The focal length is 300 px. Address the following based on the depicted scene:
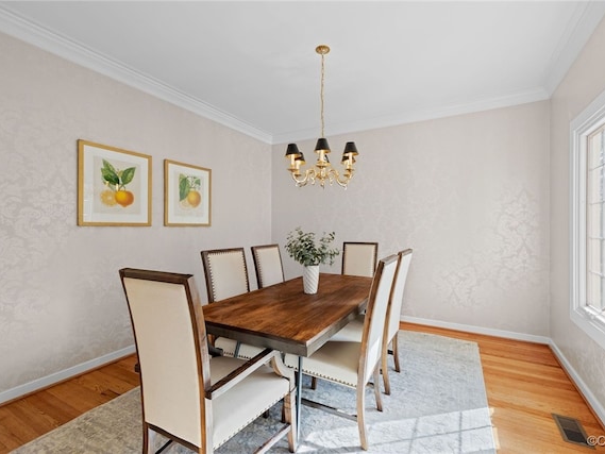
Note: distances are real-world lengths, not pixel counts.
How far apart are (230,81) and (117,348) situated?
9.06ft

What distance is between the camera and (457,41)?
7.55 ft

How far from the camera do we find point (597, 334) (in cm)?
187

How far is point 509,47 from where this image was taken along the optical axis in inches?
92.9

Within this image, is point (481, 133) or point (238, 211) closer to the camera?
point (481, 133)

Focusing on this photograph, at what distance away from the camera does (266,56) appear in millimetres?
2572

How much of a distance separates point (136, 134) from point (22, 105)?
0.83 m

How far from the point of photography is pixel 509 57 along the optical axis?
2.51 meters

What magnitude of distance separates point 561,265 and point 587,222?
0.57 meters

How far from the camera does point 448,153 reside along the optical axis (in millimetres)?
3520

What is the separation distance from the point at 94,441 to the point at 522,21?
12.7ft

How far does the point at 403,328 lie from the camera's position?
3.60m

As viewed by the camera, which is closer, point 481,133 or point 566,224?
point 566,224

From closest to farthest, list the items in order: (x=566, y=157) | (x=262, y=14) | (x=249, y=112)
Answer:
(x=262, y=14)
(x=566, y=157)
(x=249, y=112)

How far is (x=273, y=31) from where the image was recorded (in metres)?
2.24

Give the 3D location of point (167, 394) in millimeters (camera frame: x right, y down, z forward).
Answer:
(-565, 706, 1285)

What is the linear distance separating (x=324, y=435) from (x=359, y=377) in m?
0.46

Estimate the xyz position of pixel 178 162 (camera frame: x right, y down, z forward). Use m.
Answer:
(-1.36, -0.71, 3.35)

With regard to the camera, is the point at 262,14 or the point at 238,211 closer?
the point at 262,14

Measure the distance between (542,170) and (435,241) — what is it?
1.30 meters

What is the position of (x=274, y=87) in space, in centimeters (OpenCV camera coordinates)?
(-28, -146, 315)

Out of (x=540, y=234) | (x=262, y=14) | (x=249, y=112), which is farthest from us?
(x=249, y=112)

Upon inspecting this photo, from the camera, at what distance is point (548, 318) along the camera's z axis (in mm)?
3027
